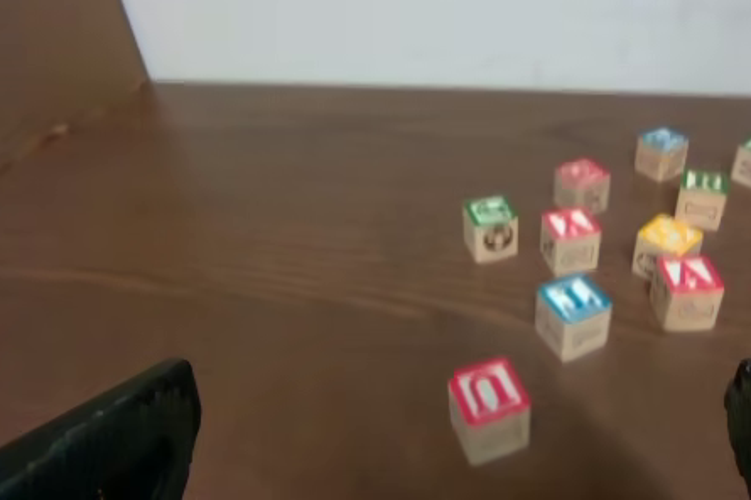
Query: the depth at the blue-lettered cube at pixel (662, 144) in millimeters?
Result: 429 mm
Query: How broad is the blue-lettered cube at pixel (662, 144) in millimeters?
Result: 37 mm
